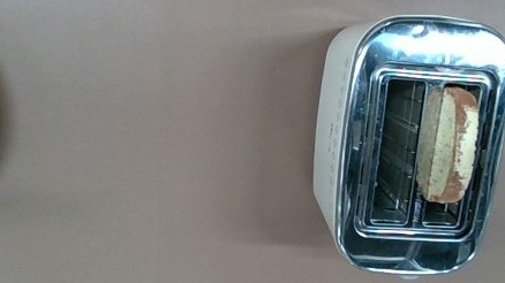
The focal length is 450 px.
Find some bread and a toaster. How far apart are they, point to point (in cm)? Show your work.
Bread: pixel (449, 134), depth ≈ 38.3 cm
Toaster: pixel (384, 67), depth ≈ 39.7 cm
Gap across the image ≈ 8.0 cm
Depth gap = 39.7 - 38.3 = 1.4 cm
Total distance = sqrt(gap across the image^2 + depth gap^2) = sqrt(8.0^2 + 1.4^2) = 8.1 cm
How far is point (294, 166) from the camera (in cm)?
59.7
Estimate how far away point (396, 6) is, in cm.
56.1
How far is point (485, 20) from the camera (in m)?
0.57
